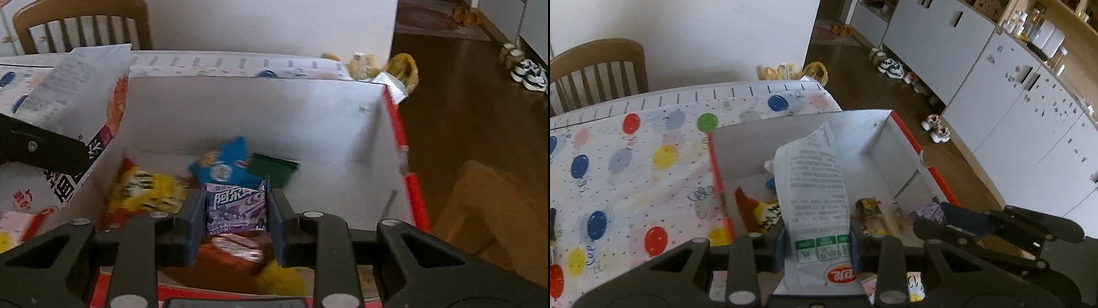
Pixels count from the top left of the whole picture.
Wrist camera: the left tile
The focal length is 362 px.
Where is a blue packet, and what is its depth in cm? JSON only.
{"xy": [222, 166], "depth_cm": 33.8}
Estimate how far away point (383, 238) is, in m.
0.08
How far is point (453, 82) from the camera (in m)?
1.73
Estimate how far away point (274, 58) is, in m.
0.57
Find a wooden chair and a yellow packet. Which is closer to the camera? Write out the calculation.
Wooden chair: at (82, 18), depth: about 94.1 cm
Yellow packet: at (147, 190), depth: about 29.2 cm
Depths: 29.2 < 94.1
Answer: yellow packet
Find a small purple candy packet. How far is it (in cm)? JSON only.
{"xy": [236, 208], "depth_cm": 13.7}
